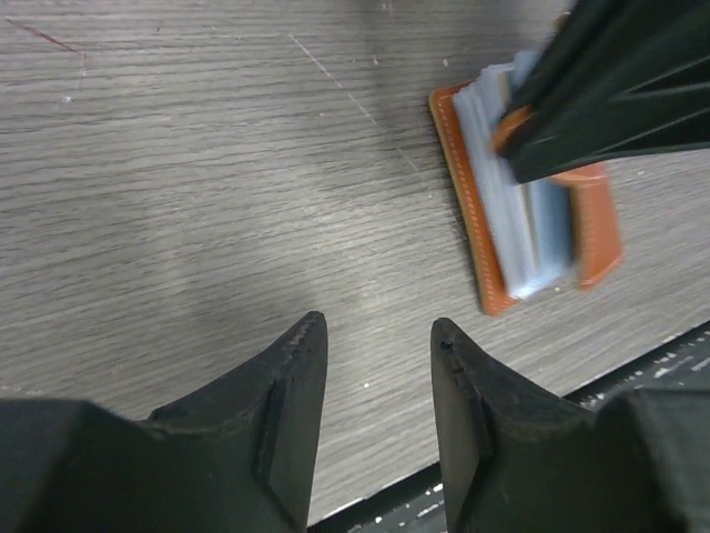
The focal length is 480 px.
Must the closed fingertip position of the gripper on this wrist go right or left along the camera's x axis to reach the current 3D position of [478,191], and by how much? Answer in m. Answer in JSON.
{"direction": "right", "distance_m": 0.046}

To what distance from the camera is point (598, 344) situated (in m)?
0.258

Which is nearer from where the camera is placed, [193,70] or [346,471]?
[193,70]

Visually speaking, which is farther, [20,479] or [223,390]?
[223,390]

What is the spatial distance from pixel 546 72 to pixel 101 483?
13.3 centimetres

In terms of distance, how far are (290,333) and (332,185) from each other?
77mm

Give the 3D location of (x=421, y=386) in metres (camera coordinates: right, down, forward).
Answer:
(0.029, 0.053, 0.208)

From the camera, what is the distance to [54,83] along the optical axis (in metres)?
0.146

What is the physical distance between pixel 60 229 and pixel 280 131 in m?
0.077

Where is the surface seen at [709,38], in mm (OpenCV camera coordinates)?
(78, -50, 100)

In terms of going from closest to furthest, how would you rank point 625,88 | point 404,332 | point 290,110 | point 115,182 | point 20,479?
point 20,479, point 625,88, point 115,182, point 290,110, point 404,332

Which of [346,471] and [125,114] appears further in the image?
[346,471]

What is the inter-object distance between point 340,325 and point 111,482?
0.495 ft

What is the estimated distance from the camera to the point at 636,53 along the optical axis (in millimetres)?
103

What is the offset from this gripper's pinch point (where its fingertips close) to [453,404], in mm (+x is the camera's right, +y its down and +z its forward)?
(13, 9, -55)

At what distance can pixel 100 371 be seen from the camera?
15.5 cm

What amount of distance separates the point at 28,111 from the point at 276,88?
2.97 inches

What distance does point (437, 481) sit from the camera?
0.216 m

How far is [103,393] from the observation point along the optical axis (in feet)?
0.511

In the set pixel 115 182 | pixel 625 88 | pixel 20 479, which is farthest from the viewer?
pixel 115 182

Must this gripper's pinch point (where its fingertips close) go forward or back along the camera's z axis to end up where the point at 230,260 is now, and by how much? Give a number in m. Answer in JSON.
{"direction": "forward", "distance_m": 0.021}

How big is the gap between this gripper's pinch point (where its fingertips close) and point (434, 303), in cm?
6.6

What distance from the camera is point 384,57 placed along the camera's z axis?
0.191 m

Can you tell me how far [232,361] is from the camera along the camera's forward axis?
0.173 meters

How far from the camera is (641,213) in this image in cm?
26.8

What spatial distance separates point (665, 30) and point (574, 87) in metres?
0.024

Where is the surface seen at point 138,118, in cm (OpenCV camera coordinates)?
(-6.8, -4.7, 15.6)
